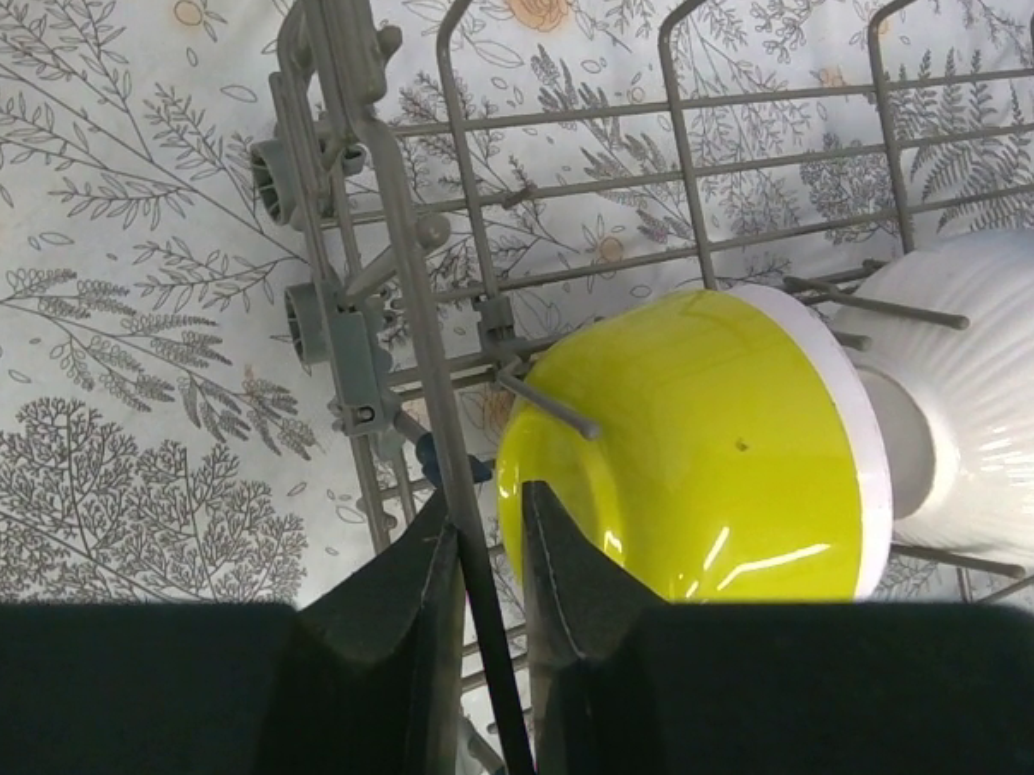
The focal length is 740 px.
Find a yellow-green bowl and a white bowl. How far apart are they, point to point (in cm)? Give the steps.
Yellow-green bowl: at (726, 488), depth ≈ 16.2 cm
White bowl: at (1033, 402), depth ≈ 20.0 cm
Offset in the image plane ≈ 9.7 cm
Depth offset = 20.0 - 16.2 = 3.8 cm
Distance = √(offset in the image plane² + depth offset²) = √(9.7² + 3.8²) = 10.4 cm
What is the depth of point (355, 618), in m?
0.078
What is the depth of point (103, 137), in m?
0.234
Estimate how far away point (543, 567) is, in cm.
9.7
